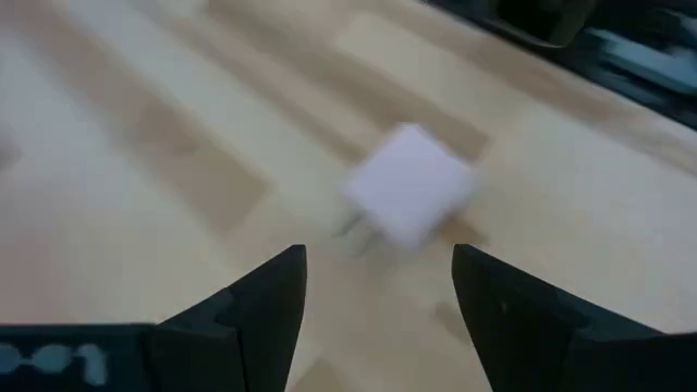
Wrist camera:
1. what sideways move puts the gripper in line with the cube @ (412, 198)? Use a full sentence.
With respect to the gripper tips, the lateral displacement of the cube @ (412, 198) is 0.015 metres right.
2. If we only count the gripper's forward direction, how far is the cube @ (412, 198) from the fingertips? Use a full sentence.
The approach-axis offset between the TCP and the cube @ (412, 198) is 0.039 metres.
